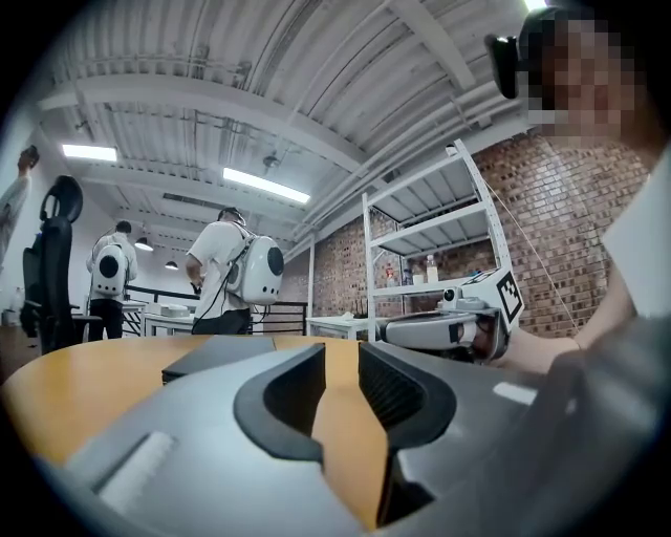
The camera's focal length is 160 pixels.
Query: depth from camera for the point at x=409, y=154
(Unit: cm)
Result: 165 cm
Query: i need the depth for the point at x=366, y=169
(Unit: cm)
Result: 188 cm
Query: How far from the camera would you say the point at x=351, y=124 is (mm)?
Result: 1531 mm
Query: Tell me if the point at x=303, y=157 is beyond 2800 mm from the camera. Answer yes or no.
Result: no
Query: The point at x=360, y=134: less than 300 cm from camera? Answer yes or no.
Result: yes
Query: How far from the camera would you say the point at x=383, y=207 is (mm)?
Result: 1464 mm
